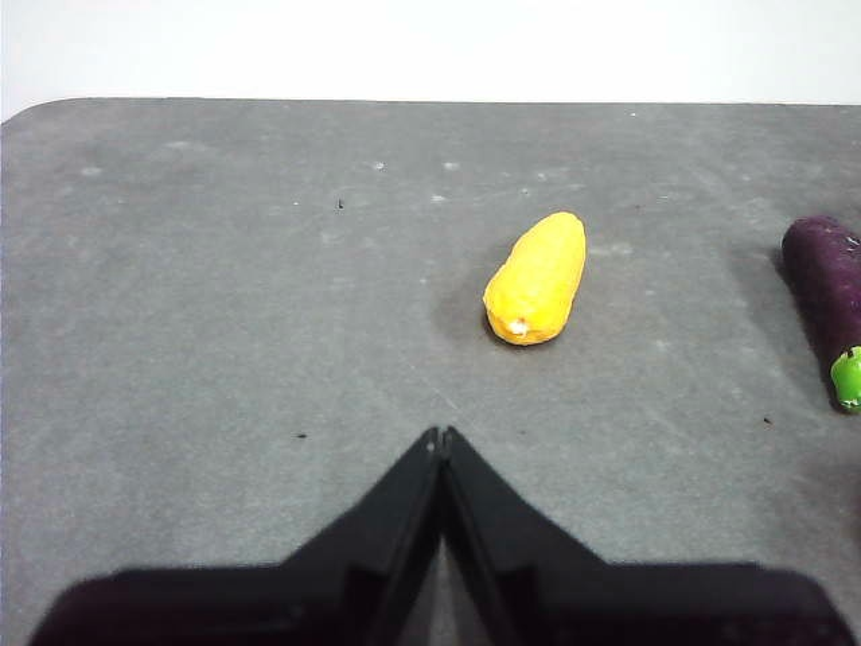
**Question:** Slicing the image top to bottom at a point between the yellow bumpy corn cob and the eggplant, would the yellow bumpy corn cob be in the right or left half?
**Answer:** left

**Question:** Would the eggplant sit on the left once the photo is rotated through 180 degrees?
**Answer:** yes

